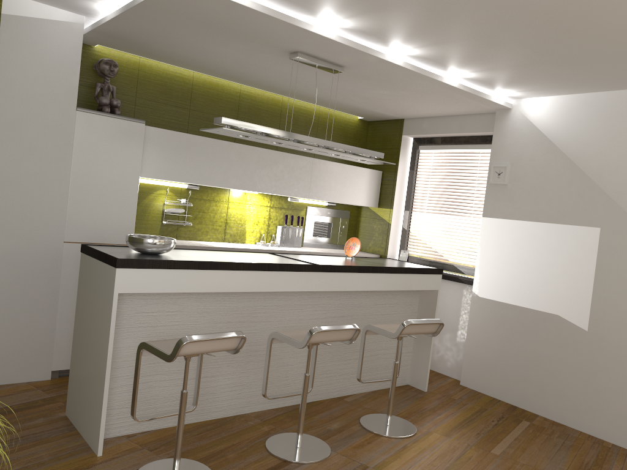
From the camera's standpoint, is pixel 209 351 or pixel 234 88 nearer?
pixel 209 351

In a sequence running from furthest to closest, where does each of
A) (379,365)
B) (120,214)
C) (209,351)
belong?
(379,365), (120,214), (209,351)

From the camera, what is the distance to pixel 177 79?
5.02 meters

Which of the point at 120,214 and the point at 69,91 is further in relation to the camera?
the point at 120,214

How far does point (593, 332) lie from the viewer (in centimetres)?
436

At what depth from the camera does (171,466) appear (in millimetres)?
3044

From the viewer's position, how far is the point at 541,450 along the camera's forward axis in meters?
3.90

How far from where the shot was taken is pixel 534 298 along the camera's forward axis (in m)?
4.75

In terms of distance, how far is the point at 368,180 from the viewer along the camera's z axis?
20.5ft

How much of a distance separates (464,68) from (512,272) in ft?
6.22

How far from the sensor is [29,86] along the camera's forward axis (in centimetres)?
384

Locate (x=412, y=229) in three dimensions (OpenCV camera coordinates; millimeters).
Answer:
(1137, -67, 6245)

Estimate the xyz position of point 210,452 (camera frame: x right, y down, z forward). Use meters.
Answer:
(-0.62, 1.32, 3.28)

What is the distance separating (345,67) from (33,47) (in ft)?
7.43

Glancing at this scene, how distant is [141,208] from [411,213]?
3010 millimetres

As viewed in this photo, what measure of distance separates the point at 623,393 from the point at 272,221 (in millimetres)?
3563

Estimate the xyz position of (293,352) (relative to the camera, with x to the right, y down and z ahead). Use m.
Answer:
(-0.15, 0.91, 4.17)

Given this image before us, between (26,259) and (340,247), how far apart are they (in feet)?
11.6

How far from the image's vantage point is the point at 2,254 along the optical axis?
385 centimetres

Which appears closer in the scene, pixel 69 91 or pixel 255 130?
pixel 255 130

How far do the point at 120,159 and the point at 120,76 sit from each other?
87 cm

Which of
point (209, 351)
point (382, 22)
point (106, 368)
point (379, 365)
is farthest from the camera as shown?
point (379, 365)

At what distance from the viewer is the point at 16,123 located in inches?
150
